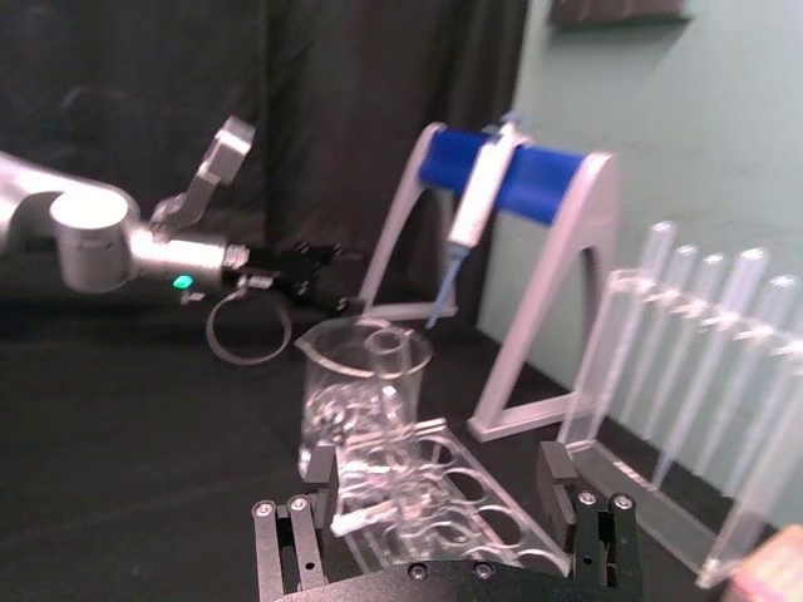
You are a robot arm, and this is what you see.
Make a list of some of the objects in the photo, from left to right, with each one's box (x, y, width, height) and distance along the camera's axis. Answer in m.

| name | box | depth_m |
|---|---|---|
| glass beaker | [296, 316, 136, 159] | 0.340 |
| blue and white stand | [360, 123, 260, 318] | 0.420 |
| pipette | [427, 114, 104, 215] | 0.493 |
| clear acrylic rack | [558, 222, 245, 365] | 0.377 |
| clear test tube | [558, 222, 118, 223] | 0.421 |
| clear test tube | [621, 246, 77, 178] | 0.371 |
| clear test tube | [644, 255, 81, 185] | 0.354 |
| clear test tube | [651, 248, 117, 240] | 0.333 |
| clear test tube | [694, 275, 103, 200] | 0.315 |

